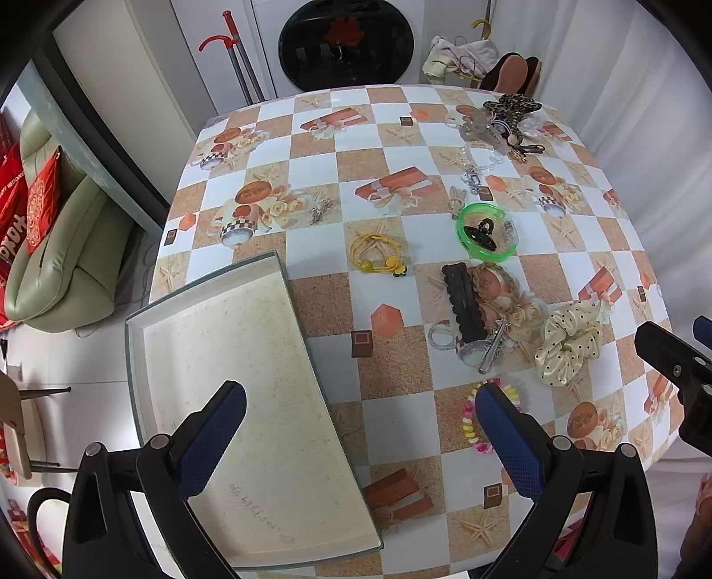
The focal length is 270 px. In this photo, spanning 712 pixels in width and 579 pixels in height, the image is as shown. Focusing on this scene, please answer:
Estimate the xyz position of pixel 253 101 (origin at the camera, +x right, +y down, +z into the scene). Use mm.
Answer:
(-348, -671, 677)

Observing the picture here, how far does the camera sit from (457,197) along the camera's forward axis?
0.31m

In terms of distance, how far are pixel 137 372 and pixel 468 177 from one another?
1.568 ft

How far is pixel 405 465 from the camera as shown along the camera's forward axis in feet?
0.71

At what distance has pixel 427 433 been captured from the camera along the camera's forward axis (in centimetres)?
22.7

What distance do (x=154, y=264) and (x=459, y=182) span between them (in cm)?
122.0

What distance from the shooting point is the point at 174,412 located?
0.762ft

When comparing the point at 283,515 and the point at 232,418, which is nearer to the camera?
the point at 232,418

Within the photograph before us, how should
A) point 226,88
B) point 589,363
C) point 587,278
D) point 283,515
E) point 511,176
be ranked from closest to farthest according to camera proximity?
point 283,515 < point 589,363 < point 587,278 < point 511,176 < point 226,88

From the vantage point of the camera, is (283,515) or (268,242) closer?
(283,515)

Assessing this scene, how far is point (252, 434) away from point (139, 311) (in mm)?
188

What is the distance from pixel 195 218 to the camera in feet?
1.05

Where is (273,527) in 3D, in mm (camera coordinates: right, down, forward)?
(-84, 216, 192)

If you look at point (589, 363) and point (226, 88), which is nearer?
point (589, 363)

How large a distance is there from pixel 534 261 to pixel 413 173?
0.19m

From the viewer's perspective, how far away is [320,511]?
0.20 m

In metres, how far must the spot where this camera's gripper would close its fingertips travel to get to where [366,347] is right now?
0.13

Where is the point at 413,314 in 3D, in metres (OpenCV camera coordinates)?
(0.053, 0.010, 0.264)

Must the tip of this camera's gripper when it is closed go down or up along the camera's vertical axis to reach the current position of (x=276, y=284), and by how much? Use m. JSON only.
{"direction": "up", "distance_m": 0.056}

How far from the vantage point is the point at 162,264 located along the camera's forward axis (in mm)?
298

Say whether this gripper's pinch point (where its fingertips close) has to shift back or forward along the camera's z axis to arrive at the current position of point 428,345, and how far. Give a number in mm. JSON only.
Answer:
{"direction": "forward", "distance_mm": 123}

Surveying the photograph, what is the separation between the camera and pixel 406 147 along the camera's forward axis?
1.124 feet

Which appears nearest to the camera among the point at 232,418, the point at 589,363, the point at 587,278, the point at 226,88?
the point at 232,418

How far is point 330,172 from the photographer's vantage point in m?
0.33

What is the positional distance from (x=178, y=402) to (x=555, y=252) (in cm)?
48.0

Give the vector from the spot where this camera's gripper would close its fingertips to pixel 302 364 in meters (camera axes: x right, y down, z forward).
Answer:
(-0.053, 0.022, 0.119)

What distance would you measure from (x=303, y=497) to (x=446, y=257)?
11.14 inches
